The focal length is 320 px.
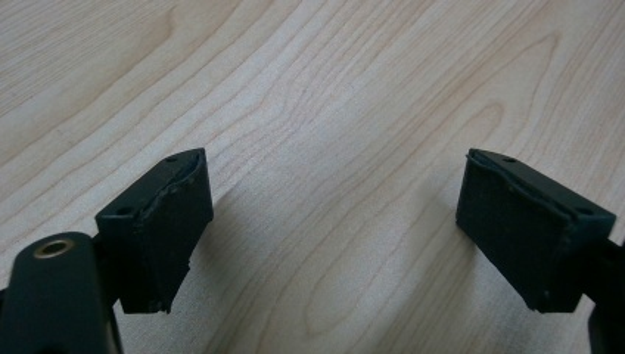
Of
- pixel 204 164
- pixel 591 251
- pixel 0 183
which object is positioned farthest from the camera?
pixel 0 183

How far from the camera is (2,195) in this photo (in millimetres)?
103

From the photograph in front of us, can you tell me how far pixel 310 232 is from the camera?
0.099m

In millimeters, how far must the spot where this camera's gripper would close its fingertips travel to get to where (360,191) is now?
9

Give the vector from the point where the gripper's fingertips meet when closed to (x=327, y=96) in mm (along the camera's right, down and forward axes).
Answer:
(-4, -32, 9)

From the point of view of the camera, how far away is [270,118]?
0.116 metres

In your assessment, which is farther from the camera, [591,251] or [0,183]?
[0,183]

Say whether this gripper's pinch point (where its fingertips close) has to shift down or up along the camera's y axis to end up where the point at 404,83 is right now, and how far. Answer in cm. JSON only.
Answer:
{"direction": "up", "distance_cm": 3.8}

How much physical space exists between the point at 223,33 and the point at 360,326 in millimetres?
123

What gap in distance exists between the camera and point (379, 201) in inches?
4.06

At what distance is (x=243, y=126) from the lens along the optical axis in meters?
0.115

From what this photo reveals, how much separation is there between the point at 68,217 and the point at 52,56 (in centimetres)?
7.3

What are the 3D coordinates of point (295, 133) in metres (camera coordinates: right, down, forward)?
(-0.006, -0.016, 0.114)

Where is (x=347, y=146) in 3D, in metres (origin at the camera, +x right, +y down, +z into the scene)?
(0.012, -0.011, 0.111)

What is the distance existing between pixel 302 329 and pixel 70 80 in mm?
126

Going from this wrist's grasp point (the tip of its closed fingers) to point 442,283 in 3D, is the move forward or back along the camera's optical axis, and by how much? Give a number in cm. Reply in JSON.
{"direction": "back", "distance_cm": 1.9}

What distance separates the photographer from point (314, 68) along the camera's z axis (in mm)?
126

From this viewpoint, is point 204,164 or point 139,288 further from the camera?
point 204,164

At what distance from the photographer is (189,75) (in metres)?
0.124

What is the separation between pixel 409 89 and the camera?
122 millimetres

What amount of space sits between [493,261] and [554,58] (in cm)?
10.2

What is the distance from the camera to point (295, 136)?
0.113 metres

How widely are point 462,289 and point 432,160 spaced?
42 millimetres

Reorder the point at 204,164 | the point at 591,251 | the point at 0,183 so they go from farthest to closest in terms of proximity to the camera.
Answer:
the point at 0,183 > the point at 204,164 > the point at 591,251

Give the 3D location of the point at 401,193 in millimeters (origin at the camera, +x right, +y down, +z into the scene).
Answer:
(29, 5, 104)

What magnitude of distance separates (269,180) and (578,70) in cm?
13.0

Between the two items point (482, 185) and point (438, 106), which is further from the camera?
point (438, 106)
